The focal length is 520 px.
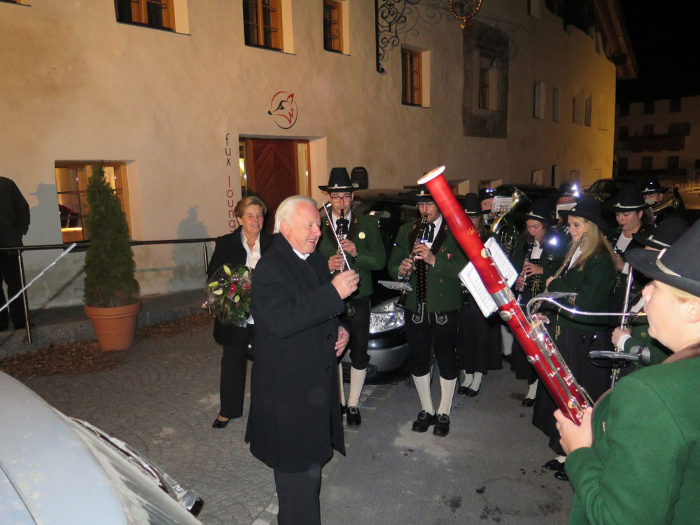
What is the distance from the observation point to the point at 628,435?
139 cm

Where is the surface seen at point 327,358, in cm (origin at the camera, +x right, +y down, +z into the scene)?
(-13, 57, 313)

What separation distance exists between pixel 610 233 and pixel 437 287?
7.49 ft

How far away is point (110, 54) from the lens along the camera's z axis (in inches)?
332

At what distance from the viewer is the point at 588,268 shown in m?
3.89

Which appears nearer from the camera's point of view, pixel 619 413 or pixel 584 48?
pixel 619 413

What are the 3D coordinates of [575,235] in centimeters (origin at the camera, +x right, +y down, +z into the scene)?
(174, -21, 405)

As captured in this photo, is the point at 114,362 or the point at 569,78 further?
the point at 569,78

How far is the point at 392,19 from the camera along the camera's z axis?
13.2 metres

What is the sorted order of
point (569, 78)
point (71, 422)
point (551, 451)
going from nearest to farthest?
point (71, 422), point (551, 451), point (569, 78)

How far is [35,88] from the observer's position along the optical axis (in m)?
7.75

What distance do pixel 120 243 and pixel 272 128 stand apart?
16.4 ft

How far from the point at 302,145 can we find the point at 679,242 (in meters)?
11.0

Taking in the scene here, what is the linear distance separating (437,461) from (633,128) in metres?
59.9

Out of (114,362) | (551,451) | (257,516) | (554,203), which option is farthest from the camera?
(554,203)

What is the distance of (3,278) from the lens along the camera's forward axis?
7.33m

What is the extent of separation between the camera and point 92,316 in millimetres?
6809

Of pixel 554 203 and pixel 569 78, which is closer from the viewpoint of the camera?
pixel 554 203

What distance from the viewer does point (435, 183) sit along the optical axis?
2070mm

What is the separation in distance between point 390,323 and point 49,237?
5955mm

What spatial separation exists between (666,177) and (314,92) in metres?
50.8

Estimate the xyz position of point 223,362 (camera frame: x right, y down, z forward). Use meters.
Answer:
(-1.17, 0.93, 4.86)

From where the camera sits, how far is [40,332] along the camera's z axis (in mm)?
6965
